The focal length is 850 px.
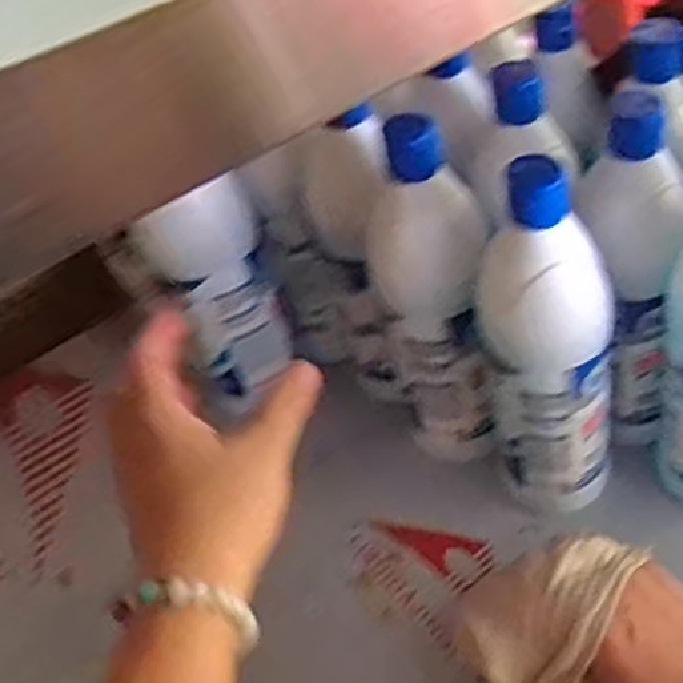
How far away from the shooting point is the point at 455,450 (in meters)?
0.54

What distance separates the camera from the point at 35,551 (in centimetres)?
56.7

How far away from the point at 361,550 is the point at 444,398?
10.5 centimetres

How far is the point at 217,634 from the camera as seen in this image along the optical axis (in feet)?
1.09

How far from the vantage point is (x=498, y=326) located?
416 millimetres

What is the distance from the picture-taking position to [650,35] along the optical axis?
42.9cm

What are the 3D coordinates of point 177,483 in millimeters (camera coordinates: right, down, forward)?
(-67, 61, 376)

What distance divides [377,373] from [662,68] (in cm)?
25.5

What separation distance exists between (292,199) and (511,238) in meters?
0.17

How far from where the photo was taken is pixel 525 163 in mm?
381

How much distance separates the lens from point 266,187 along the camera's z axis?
0.52 metres

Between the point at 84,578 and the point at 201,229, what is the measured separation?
0.22 meters

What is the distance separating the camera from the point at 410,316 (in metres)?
0.46

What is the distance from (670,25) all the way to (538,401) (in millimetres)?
207

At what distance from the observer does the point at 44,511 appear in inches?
23.20

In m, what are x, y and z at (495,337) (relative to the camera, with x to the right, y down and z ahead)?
(0.080, -0.002, 0.421)

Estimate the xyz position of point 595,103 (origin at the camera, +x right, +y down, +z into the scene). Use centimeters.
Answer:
(14.8, -13.8, 47.6)
